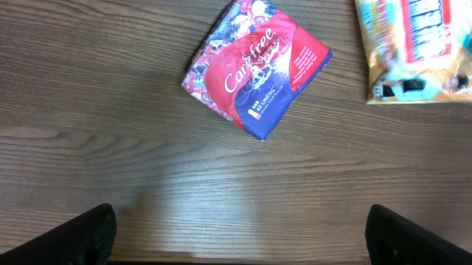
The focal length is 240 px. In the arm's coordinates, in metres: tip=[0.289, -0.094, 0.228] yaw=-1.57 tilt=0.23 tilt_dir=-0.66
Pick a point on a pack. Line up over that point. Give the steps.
Pack: pixel (261, 57)
Going straight down, the gripper lands at: (211, 111)
Offset right in the image: about 0.052 m
Offset up in the image: about 0.067 m
Image right, in the arm's axes = (cos(yaw), sin(yaw)) = (cos(-1.57), sin(-1.57)) = (0.001, -1.000)
Image up, in the arm's axes = (-sin(yaw), cos(yaw)) = (1.000, 0.001)
Move = offset right * image right + offset up * image up = 0.052 * (0.001, -1.000) + 0.067 * (1.000, 0.001) = (0.067, -0.052) m
Target = tip + move = (0.289, -0.094) + (0.067, -0.052) = (0.356, -0.146) m
Length of the move = sqrt(0.067^2 + (-0.052)^2) = 0.085 m
Lined up already (within 0.02 m)? 0.085 >= 0.02, so no
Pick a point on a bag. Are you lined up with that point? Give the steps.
Bag: pixel (415, 30)
Going straight down, the gripper lands at: (211, 111)
Offset right in the image: about 0.247 m
Offset up in the image: about 0.102 m
Image right, in the arm's axes = (cos(yaw), sin(yaw)) = (cos(-1.57), sin(-1.57)) = (0.001, -1.000)
Image up, in the arm's axes = (-sin(yaw), cos(yaw)) = (1.000, 0.001)
Move = offset right * image right + offset up * image up = 0.247 * (0.001, -1.000) + 0.102 * (1.000, 0.001) = (0.102, -0.247) m
Target = tip + move = (0.289, -0.094) + (0.102, -0.247) = (0.391, -0.341) m
Length of the move = sqrt(0.102^2 + (-0.247)^2) = 0.267 m
Lined up (within 0.02 m)? 0.267 >= 0.02, so no
